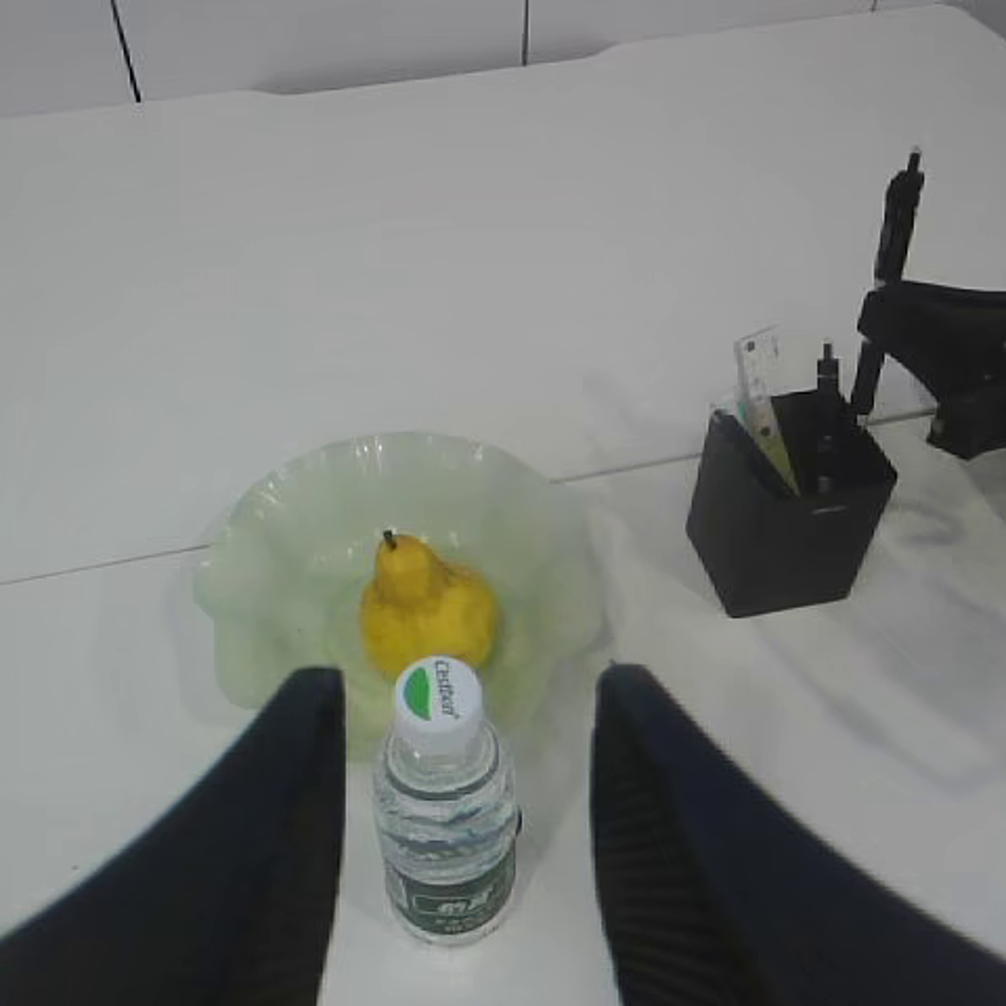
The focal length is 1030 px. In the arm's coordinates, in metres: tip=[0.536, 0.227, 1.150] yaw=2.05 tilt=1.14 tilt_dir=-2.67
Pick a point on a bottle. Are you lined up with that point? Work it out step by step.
Bottle: pixel (445, 807)
Going straight down, the gripper lands: below the image
Offset right in the image ≈ -0.002 m
Offset up in the image ≈ 0.115 m
Image right, in the arm's axes = (cos(yaw), sin(yaw)) = (cos(2.05), sin(2.05)) = (-0.461, 0.887)
Image up, in the arm's axes = (-sin(yaw), cos(yaw)) = (-0.887, -0.461)
Move = offset right × image right + offset up × image up = -0.002 × (-0.461, 0.887) + 0.115 × (-0.887, -0.461) = (-0.101, -0.055) m
Goal = tip + move = (0.536, 0.227) + (-0.101, -0.055) = (0.435, 0.172) m
Distance to move = √((-0.101)² + (-0.055)²) = 0.115 m
Lined up (within 0.02 m)? 0.115 ≥ 0.02, so no
